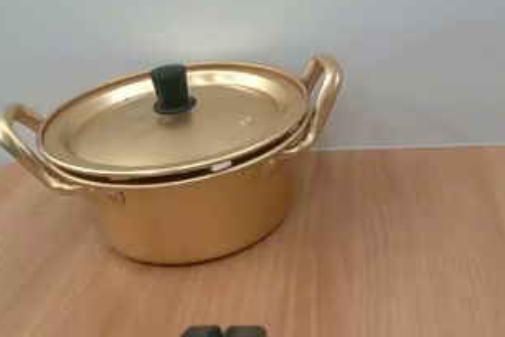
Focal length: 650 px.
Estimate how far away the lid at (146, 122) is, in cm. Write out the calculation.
Physical span ~ 16.4 cm
Edges: (40, 134), (306, 106)
Span in the image = sqrt((306 - 40)**2 + (134 - 106)**2) = 267 px
Depth = focal length * physical span / span in the image = 650 * 16.4 / 267 = 39.9 cm
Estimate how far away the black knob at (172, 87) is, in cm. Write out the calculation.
Physical span ~ 2.9 cm
Edges: (170, 64), (175, 112)
Span in the image = sqrt((175 - 170)**2 + (112 - 64)**2) = 48 px
Depth = focal length * physical span / span in the image = 650 * 2.9 / 48 = 39.3 cm
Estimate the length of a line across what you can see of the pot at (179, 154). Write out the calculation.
Physical span ~ 12.0 cm
Edges: (165, 66), (181, 264)
Span in the image = sqrt((181 - 165)**2 + (264 - 66)**2) = 199 px
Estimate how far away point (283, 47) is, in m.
0.47
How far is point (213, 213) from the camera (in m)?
0.36
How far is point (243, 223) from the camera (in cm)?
37.8
